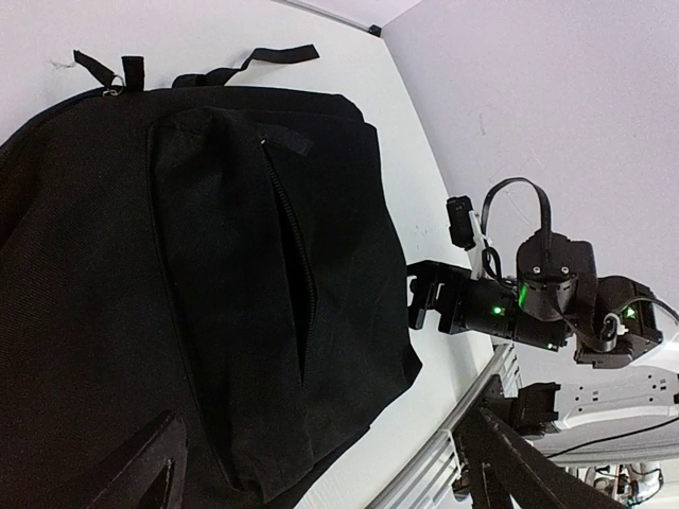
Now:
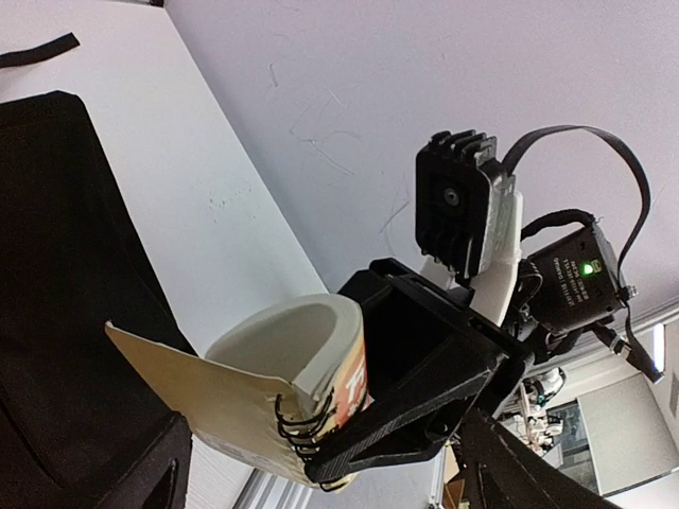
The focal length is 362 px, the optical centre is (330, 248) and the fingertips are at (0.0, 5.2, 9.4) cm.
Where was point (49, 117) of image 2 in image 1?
[342, 115]
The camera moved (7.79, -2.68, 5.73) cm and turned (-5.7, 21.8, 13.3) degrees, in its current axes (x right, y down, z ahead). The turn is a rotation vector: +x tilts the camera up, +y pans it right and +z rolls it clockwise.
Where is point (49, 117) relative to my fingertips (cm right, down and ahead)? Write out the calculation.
In image 1: (342, 115)
Lens distortion: too large to triangulate
Estimated depth ≈ 18.6 cm
Right of the camera ≈ -19.4 cm
Down from the camera ≈ -9.0 cm
Offset = (right, down, depth) - fingertips = (-19.4, -9.0, 18.6) - (0.0, 5.2, 9.4) = (-19.4, -14.2, 9.2) cm
Between the fingers? no
